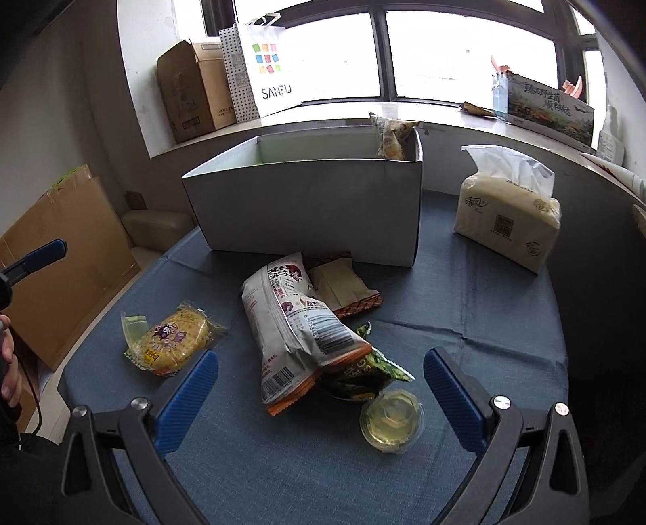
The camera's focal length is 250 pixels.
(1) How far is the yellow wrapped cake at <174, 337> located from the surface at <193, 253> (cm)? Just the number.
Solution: 18.2
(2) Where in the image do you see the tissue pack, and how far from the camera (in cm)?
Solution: <509, 226>, 22.2 cm
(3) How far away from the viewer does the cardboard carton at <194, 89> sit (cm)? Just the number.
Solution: 57.4
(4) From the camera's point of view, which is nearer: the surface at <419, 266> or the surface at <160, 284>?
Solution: surface at <419, 266>
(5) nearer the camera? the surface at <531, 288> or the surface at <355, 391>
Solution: surface at <355, 391>
